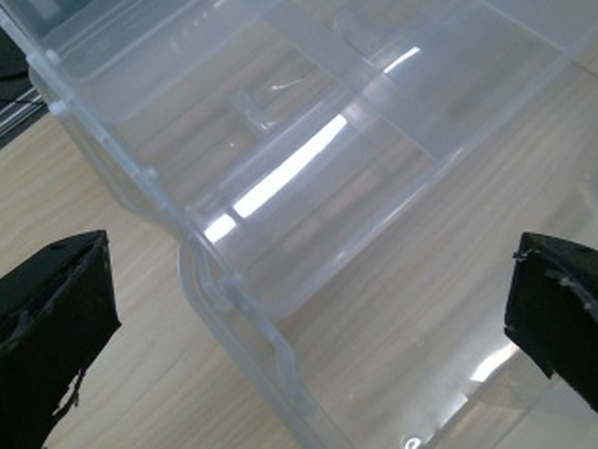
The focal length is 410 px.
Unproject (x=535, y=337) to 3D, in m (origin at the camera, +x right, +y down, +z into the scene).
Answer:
(0.049, 0.023, 0.086)

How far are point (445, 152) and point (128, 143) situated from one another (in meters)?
0.249

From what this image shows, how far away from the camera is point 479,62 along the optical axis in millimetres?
328

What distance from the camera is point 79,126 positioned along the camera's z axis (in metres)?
0.336

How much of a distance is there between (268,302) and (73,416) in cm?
14.9

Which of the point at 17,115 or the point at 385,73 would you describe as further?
the point at 17,115

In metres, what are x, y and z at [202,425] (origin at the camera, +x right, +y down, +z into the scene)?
(-0.061, 0.127, 0.251)

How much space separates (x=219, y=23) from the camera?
363 mm

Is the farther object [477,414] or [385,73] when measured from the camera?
[385,73]

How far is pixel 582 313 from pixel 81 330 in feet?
0.299

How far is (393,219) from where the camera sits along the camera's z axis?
288 millimetres

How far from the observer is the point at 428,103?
318mm

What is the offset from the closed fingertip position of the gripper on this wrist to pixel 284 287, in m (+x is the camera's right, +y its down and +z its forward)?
(-0.012, 0.035, 0.163)

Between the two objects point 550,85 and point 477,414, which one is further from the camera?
point 550,85

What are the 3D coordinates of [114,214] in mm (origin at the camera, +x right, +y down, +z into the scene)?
(-143, -8, 307)

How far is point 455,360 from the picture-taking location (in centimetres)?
25.4

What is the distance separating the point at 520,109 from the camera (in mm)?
310

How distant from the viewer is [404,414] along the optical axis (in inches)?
9.67

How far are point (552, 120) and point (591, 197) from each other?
6.3 centimetres

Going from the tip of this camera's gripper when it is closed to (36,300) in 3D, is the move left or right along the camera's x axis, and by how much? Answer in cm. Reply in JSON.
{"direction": "left", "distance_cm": 4.6}

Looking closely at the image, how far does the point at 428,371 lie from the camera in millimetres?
253

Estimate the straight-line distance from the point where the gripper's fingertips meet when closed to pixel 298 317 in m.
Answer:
0.165

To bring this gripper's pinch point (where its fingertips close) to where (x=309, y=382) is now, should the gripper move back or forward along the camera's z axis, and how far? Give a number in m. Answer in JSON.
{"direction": "forward", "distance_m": 0.141}

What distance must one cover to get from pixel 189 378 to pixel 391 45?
30.0cm

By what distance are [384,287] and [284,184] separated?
0.102 metres

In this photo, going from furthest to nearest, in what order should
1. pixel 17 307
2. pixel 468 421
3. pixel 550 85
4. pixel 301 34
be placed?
1. pixel 301 34
2. pixel 550 85
3. pixel 468 421
4. pixel 17 307

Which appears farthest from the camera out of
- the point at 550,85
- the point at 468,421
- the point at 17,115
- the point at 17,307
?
the point at 17,115
